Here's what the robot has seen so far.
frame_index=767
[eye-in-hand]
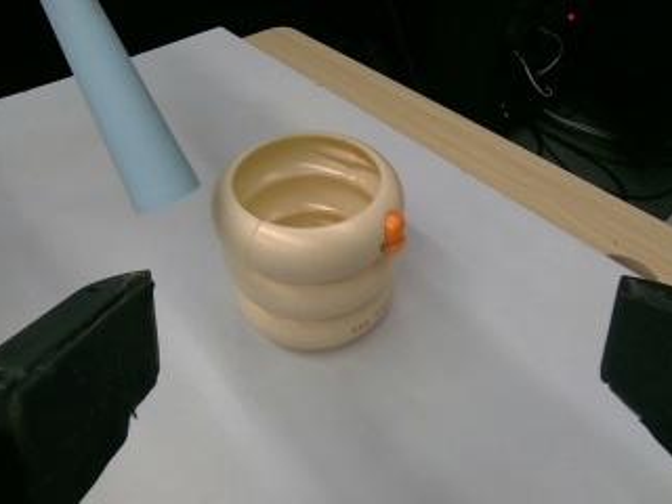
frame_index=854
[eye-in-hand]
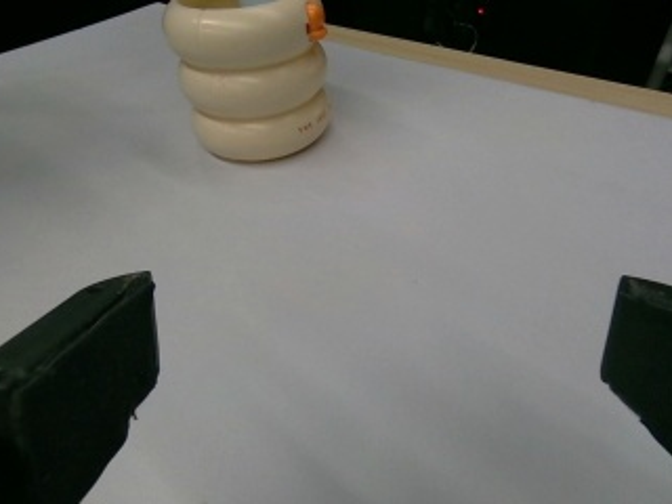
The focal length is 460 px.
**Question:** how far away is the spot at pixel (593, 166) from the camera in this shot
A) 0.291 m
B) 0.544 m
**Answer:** A

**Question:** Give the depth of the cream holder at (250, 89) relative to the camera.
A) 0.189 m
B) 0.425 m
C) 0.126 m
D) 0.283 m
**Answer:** D

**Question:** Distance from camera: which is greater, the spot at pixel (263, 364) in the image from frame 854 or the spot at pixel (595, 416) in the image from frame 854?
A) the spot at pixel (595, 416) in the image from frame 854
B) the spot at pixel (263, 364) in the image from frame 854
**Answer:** B

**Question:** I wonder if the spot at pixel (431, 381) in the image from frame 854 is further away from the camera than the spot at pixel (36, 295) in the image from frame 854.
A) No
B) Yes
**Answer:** A

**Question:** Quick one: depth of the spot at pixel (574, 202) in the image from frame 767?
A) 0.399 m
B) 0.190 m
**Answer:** A

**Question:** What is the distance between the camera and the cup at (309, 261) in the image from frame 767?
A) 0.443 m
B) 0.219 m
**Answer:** B

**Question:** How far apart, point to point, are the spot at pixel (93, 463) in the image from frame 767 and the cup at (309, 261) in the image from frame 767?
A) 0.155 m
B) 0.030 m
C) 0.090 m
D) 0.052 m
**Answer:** A

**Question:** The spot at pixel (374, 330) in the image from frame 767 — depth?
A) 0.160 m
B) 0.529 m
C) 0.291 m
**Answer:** C

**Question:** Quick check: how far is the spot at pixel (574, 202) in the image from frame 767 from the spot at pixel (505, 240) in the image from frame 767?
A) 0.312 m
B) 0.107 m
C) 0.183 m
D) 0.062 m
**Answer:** B

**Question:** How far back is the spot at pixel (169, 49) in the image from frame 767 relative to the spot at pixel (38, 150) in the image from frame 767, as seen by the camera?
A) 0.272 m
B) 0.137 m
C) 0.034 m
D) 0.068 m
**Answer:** B

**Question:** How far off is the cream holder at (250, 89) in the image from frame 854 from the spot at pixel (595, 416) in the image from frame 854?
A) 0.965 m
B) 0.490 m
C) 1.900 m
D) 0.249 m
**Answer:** D

